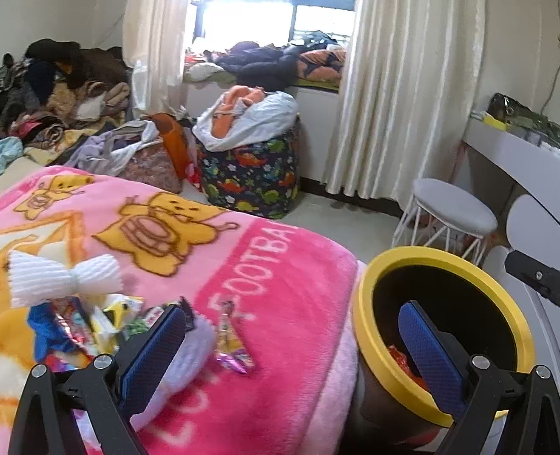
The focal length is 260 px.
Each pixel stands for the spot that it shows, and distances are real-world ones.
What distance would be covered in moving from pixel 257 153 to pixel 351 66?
0.62 metres

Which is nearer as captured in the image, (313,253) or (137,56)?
(313,253)

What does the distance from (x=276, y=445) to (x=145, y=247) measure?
294mm

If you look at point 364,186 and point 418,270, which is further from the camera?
point 364,186

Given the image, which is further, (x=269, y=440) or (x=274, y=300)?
(x=274, y=300)

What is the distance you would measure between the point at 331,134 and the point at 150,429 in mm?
1459

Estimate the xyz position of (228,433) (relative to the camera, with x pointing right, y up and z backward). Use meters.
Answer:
(-0.042, -0.158, -0.153)

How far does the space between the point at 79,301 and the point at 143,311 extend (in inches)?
2.89

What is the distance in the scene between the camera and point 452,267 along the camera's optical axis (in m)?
0.34

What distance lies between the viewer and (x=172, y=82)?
141.1 centimetres

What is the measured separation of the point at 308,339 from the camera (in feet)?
0.81

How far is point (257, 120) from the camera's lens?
41.43 inches

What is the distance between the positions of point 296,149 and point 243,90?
39.6 cm

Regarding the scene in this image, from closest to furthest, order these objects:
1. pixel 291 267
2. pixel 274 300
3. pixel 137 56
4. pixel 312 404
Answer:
pixel 312 404 → pixel 274 300 → pixel 291 267 → pixel 137 56

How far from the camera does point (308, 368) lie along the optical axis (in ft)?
0.72

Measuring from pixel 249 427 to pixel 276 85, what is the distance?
1477 millimetres

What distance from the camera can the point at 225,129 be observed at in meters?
1.10

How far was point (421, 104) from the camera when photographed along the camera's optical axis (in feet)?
3.50

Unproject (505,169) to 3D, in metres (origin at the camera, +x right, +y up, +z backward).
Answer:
(0.808, 0.221, -0.663)

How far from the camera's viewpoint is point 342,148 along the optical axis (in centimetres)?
126.0

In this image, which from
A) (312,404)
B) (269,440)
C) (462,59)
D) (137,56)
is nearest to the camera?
(269,440)

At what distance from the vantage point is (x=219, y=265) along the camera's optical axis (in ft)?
1.07

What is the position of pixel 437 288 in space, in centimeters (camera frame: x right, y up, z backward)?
(24.9, -9.5, -35.3)
